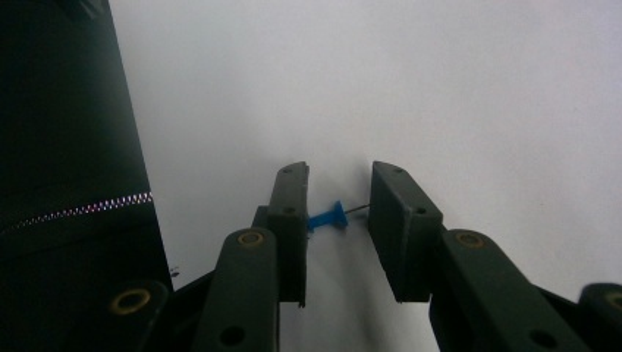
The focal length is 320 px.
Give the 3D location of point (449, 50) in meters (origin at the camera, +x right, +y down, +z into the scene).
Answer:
(0.051, -0.046, 0.116)

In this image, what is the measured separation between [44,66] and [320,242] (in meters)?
0.131

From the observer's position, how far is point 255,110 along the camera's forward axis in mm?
118

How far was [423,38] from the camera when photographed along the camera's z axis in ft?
0.384

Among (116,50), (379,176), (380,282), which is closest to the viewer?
(379,176)

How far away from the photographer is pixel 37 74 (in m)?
0.128

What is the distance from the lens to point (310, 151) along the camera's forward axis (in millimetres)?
101

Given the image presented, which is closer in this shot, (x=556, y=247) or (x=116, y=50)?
(x=556, y=247)

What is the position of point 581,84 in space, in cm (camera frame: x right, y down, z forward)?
(9.7, -3.3, 11.4)

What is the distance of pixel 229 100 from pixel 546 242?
11.9 cm

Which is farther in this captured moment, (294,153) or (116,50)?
(116,50)

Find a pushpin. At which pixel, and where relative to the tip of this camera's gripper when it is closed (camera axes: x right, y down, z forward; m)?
(327,217), offset (-0.003, 0.007, -0.010)

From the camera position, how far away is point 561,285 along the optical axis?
0.090m

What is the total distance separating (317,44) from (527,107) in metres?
0.078

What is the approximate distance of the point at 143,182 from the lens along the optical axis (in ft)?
0.393

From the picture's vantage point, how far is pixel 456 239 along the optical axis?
0.068 meters

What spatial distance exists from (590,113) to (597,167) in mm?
20

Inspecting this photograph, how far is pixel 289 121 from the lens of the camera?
0.115 m
